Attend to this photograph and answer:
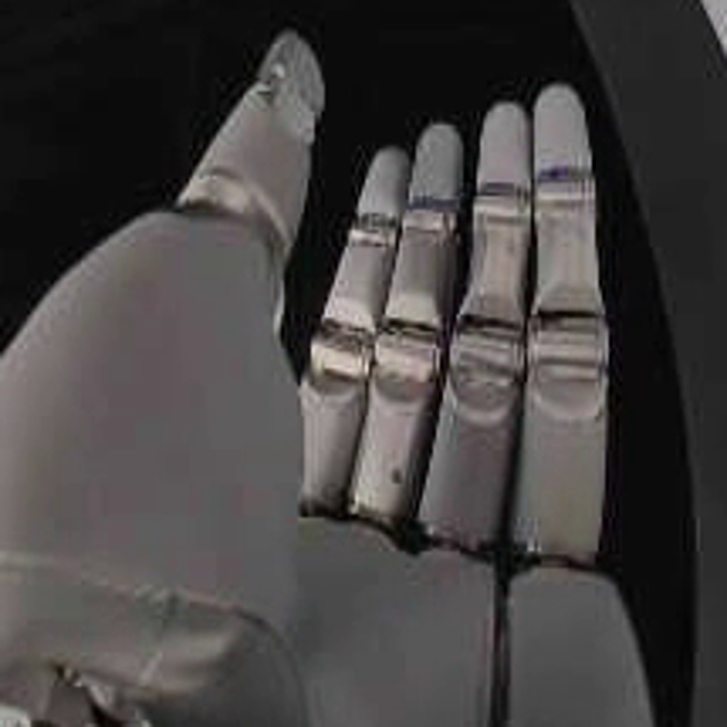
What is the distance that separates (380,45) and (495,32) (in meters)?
0.20

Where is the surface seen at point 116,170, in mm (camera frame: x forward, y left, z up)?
(685, 422, 261)

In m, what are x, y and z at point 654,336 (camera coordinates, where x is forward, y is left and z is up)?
(0.505, -0.344, 0.011)

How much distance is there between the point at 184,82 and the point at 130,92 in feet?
0.36

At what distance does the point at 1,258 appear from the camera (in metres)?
0.68

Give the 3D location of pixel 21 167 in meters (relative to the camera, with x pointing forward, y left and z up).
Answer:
(0.688, 0.655, 0.289)

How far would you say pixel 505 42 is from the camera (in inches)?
27.06

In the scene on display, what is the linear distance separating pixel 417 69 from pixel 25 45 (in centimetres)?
83.9

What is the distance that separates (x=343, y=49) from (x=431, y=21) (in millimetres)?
158

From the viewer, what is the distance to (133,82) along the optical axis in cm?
69.6

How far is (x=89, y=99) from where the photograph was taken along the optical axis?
69.4 cm

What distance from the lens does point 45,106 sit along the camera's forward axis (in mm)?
696

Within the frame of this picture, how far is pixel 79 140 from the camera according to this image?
2.262ft

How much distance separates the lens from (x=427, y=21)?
0.70 metres

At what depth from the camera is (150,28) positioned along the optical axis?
0.70 m

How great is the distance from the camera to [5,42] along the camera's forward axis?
710 mm
